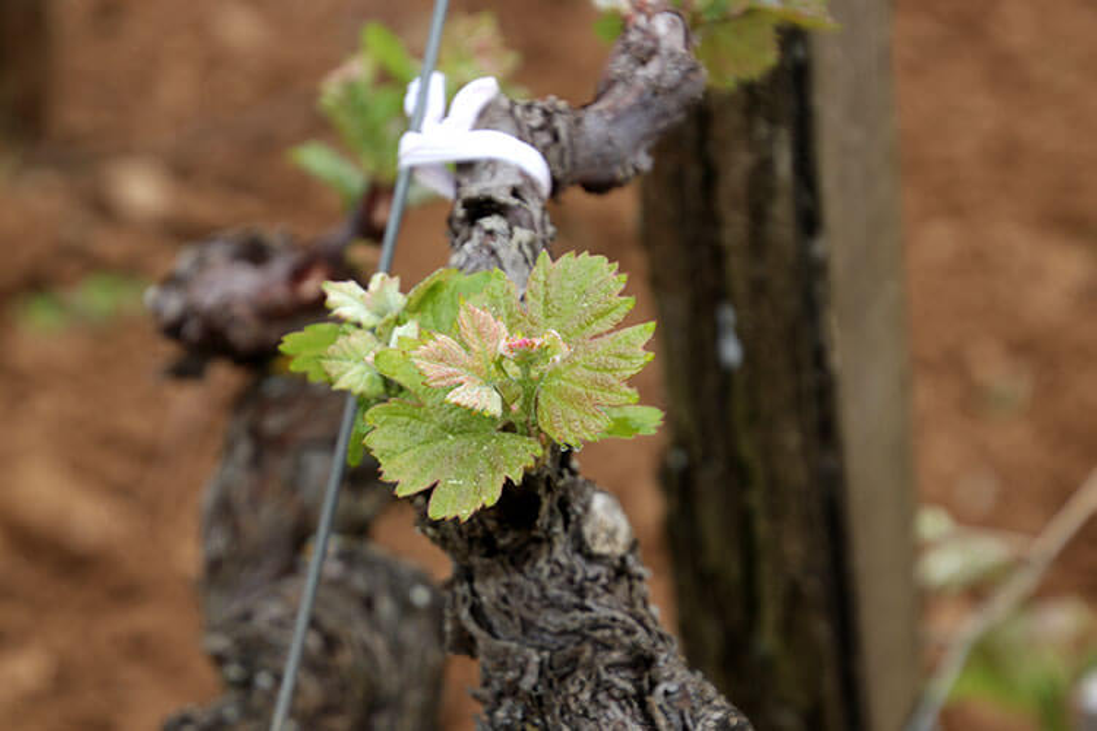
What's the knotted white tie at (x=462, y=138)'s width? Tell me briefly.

The knotted white tie at (x=462, y=138): about 4.5 cm.

